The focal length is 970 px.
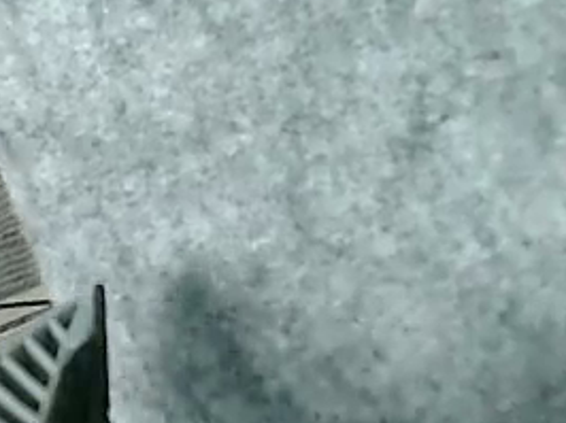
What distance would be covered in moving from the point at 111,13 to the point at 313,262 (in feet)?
0.158

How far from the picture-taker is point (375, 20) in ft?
0.452

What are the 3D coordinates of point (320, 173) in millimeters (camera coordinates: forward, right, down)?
(140, 5, -6)

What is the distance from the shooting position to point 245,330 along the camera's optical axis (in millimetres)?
147

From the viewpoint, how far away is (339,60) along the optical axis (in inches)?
5.46

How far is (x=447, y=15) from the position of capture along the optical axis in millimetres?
136

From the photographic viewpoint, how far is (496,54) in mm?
136

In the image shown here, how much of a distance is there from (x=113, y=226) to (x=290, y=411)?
3.9 centimetres

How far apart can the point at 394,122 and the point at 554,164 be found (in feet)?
0.073

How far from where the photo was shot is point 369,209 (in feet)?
0.460

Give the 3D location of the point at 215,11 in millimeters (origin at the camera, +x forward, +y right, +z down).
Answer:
(141, -10, -29)

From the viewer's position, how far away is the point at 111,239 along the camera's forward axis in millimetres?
148

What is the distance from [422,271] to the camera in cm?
14.1

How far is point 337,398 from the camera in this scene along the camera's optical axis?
0.147m

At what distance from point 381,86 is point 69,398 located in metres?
0.062

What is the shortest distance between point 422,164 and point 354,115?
12 mm

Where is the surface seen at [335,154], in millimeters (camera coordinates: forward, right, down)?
(140, 7, -8)
